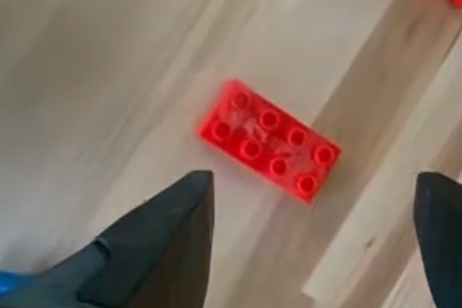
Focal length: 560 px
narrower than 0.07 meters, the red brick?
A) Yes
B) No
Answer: A
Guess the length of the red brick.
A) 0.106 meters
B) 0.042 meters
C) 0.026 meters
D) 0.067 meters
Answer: D
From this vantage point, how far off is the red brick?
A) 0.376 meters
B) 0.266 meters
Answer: B
